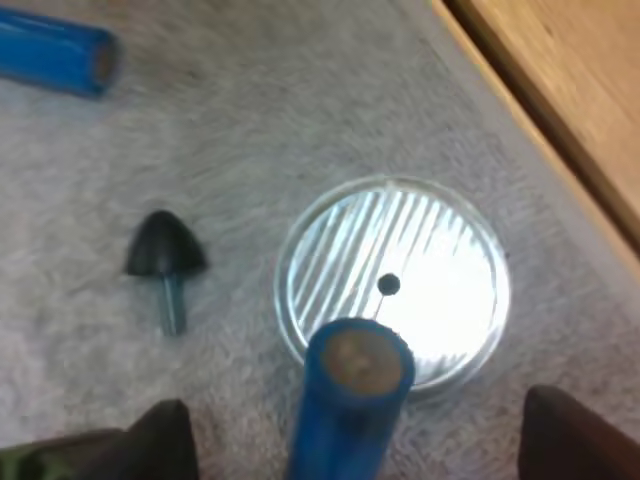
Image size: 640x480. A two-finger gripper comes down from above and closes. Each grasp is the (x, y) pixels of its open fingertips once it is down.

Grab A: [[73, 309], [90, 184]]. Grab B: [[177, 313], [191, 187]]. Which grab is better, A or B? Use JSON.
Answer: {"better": "B", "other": "misses"}

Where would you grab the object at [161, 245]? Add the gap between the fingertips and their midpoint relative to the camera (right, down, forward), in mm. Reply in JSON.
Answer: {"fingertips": [[159, 320], [168, 178]], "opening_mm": 37, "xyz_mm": [-42, -1, 155]}

